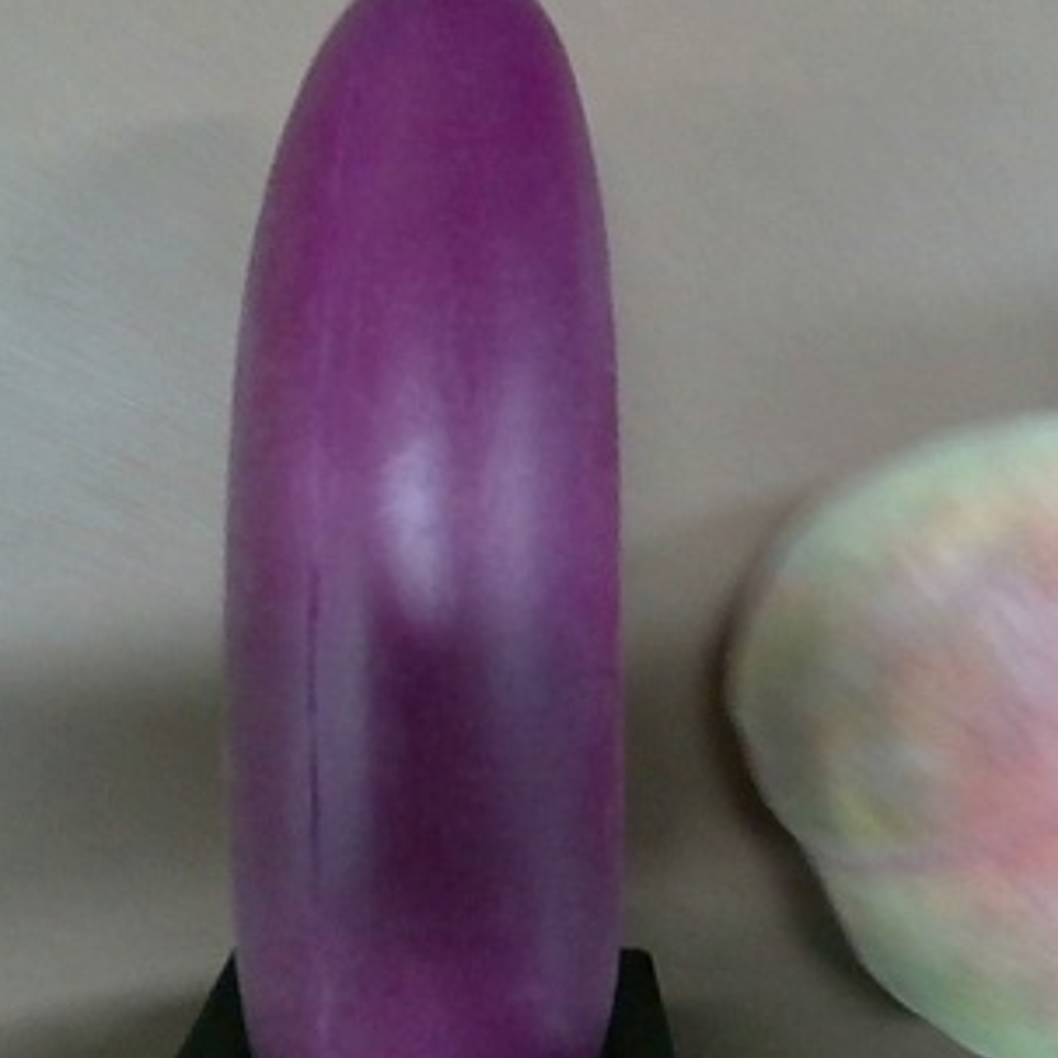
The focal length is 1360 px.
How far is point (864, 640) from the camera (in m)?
0.152
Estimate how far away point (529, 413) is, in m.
0.108
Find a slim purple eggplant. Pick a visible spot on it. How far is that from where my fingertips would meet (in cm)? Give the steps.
Where the fingertips would meet: pixel (439, 1026), depth ≈ 16.4 cm
Slim purple eggplant: pixel (424, 515), depth ≈ 10.5 cm
Ahead = object depth - fingertip depth = 10.5 - 16.4 = -5.9 cm
Right of the fingertips ≈ 0.3 cm
Down from the fingertips ≈ -6.2 cm
Distance = √(ahead² + right² + down²) = √((-5.9)² + 0.3² + (-6.2)²) = 8.6 cm
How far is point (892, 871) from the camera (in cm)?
15.2
